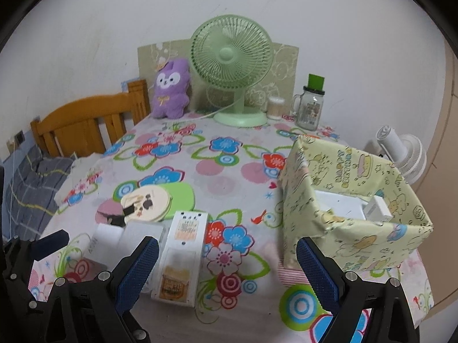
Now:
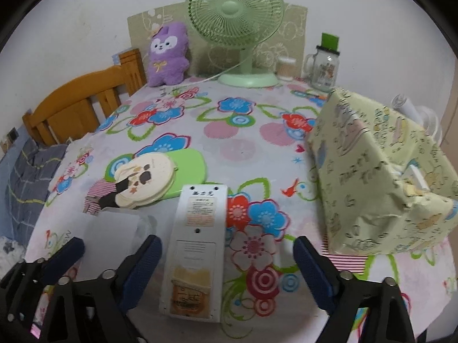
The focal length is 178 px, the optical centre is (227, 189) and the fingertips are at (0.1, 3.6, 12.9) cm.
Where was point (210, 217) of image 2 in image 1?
[193, 235]
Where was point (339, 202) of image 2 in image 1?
[288, 228]
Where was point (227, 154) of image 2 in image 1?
[212, 188]
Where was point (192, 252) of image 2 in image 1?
[179, 257]
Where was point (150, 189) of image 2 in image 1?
[152, 213]
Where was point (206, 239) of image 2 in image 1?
[189, 249]
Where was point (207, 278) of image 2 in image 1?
[187, 275]
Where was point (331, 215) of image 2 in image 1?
[284, 237]
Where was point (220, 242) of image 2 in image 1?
[199, 252]
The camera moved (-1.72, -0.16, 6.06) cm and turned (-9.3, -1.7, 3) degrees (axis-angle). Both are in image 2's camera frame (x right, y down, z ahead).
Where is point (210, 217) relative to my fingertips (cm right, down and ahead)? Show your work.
Match in image 1: (193, 235)
Lens distortion: small
Without the rotation = (193, 235) rotated by (9.3, 1.7, -3) degrees = (201, 207)
Parallax in y = 207 - 217 = -10 px
Pixels from centre = 207 - 189 = 18 px
Depth = (focal length × move down - pixels from centre × move ahead) / parallax = (178 × (-0.16) - 18 × 6.06) / (-10) = (-28.48 - 109.08) / (-10) = -137.56 / (-10) = 13.8 cm
Right of the camera = (x - centre x) × depth / focal length = (210 - 227) × 13.8 / 178 = -1.3 cm
Down from the camera = (y - centre y) × depth / focal length = (217 - 189) × 13.8 / 178 = 2.2 cm
Offset = (right, down, depth) - fingertips = (-1.3, 2.2, 13.8) - (0.1, 3.6, 12.9) = (-1.4, -1.4, 0.9) cm
If I closed now, would that point be between the fingertips? maybe
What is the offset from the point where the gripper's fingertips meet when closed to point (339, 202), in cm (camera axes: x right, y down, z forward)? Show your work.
Match in image 1: (288, 228)
Lens distortion: too large to triangulate
Estimated depth ≈ 12.2 cm
Right of the camera ≈ 9.0 cm
Down from the camera ≈ 1.1 cm
Offset = (right, down, depth) - fingertips = (9.0, 1.1, 12.2) - (0.1, 3.6, 12.9) = (8.9, -2.5, -0.7) cm
If I closed now, would that point be between the fingertips? no
